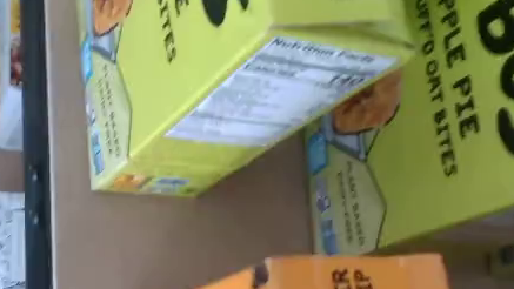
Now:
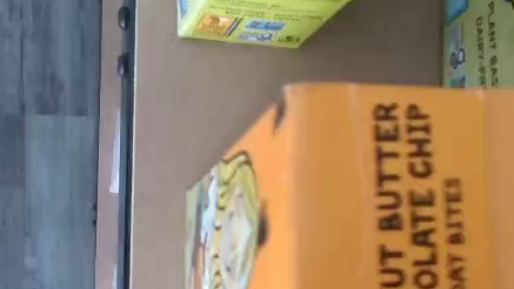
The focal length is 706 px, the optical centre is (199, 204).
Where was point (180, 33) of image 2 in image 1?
[94, 187]
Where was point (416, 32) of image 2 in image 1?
[288, 181]
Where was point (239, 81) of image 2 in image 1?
[147, 228]
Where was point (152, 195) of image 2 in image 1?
out of view
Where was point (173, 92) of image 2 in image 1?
[90, 240]
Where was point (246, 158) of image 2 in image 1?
out of view
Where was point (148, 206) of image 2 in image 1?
out of view
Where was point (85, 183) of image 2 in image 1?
out of view
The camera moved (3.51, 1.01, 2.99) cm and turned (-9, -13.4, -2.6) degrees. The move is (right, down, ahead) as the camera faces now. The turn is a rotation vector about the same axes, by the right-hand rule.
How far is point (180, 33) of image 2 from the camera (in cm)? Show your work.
In image 1: (94, 187)
Lens distortion: small
Without the rotation = (94, 187) rotated by (9, 13.4, 2.6) degrees = (263, 74)
Shift in x = 263 − 180 = 83 px
Pixels from centre = 263 − 199 = 64 px
Depth = (focal length × move right − pixels from centre × move ahead) / shift = (706 × 3.51 − 64 × 2.99) / 83 = (2478.06 − 191.36) / 83 = 2286.7 / 83 = 27.6 cm
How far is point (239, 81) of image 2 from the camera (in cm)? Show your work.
In image 1: (147, 228)
Lens distortion: small
Without the rotation = (147, 228) rotated by (9, 13.4, 2.6) degrees = (315, 117)
Shift in x = 315 − 239 = 76 px
Pixels from centre = 315 − 199 = 116 px
Depth = (focal length × move right − pixels from centre × move ahead) / shift = (706 × 3.51 − 116 × 2.99) / 76 = (2478.06 − 346.84) / 76 = 2131.22 / 76 = 28.0 cm
